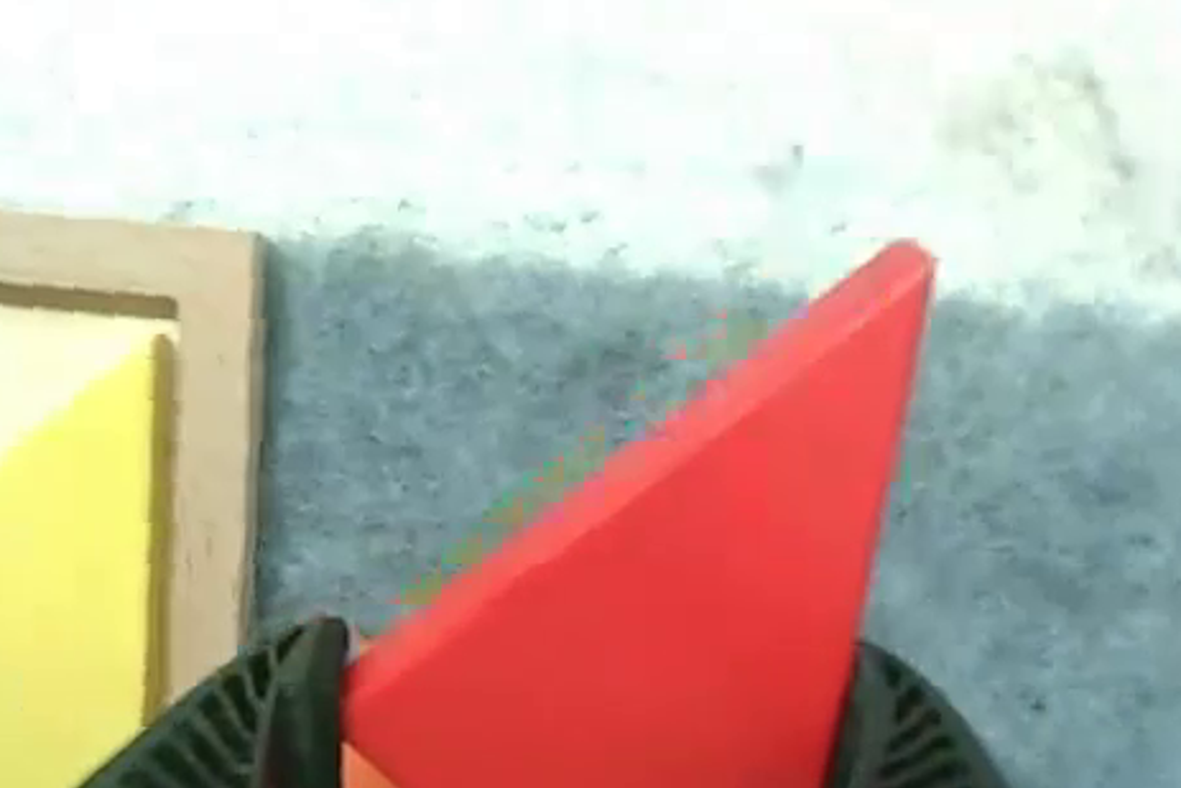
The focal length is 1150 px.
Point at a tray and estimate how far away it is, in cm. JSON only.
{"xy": [218, 442], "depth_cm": 14.5}
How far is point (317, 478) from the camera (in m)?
0.154
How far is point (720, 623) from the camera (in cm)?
10.9
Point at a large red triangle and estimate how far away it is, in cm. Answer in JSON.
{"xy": [672, 620], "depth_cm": 10.9}
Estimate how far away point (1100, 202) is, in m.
0.142
